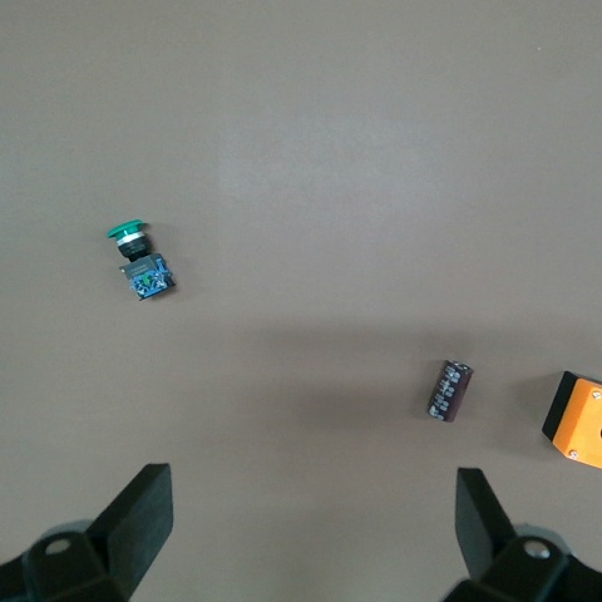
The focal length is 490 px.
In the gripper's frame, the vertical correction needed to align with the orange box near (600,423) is 97 millimetres down.
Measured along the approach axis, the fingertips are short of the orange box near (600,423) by 307 millimetres.
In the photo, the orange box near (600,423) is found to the right of the gripper.
